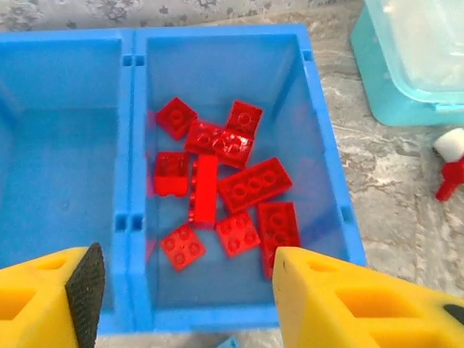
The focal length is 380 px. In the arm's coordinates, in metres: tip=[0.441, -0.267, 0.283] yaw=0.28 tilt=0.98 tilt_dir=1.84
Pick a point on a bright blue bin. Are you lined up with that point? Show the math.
Bright blue bin: pixel (128, 136)
Going straight down, the gripper lands at: (181, 320)
Offset right in the image ≈ -0.040 m
Offset up in the image ≈ 0.119 m
Image right, in the arm's axes = (cos(yaw), sin(yaw)) = (cos(0.28), sin(0.28)) = (0.961, 0.276)
Image up, in the arm's axes = (-sin(yaw), cos(yaw)) = (-0.276, 0.961)
Move = offset right · image right + offset up · image up = -0.040 · (0.961, 0.276) + 0.119 · (-0.276, 0.961) = (-0.071, 0.103) m
Target = tip + move = (0.441, -0.267) + (-0.071, 0.103) = (0.370, -0.164) m
Length of the move = √((-0.071)² + 0.103²) = 0.125 m
Lined up (within 0.02 m)? 0.125 ≥ 0.02, so no
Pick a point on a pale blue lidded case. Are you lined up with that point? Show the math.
Pale blue lidded case: pixel (434, 40)
Going straight down, the gripper lands at: (181, 320)
Offset right in the image ≈ 0.215 m
Offset up in the image ≈ 0.209 m
Image right, in the arm's axes = (cos(yaw), sin(yaw)) = (cos(0.28), sin(0.28)) = (0.961, 0.276)
Image up, in the arm's axes = (-sin(yaw), cos(yaw)) = (-0.276, 0.961)
Move = offset right · image right + offset up · image up = 0.215 · (0.961, 0.276) + 0.209 · (-0.276, 0.961) = (0.149, 0.260) m
Target = tip + move = (0.441, -0.267) + (0.149, 0.260) = (0.590, -0.007) m
Length of the move = √(0.149² + 0.260²) = 0.300 m
Lined up (within 0.02 m)? 0.300 ≥ 0.02, so no
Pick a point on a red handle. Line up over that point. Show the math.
Red handle: pixel (458, 169)
Going straight down, the gripper lands at: (181, 320)
Offset right in the image ≈ 0.254 m
Offset up in the image ≈ 0.124 m
Image right, in the arm's axes = (cos(yaw), sin(yaw)) = (cos(0.28), sin(0.28)) = (0.961, 0.276)
Image up, in the arm's axes = (-sin(yaw), cos(yaw)) = (-0.276, 0.961)
Move = offset right · image right + offset up · image up = 0.254 · (0.961, 0.276) + 0.124 · (-0.276, 0.961) = (0.210, 0.189) m
Target = tip + move = (0.441, -0.267) + (0.210, 0.189) = (0.651, -0.078) m
Length of the move = √(0.210² + 0.189²) = 0.283 m
Lined up before moving (within 0.02 m)? 0.283 ≥ 0.02, so no
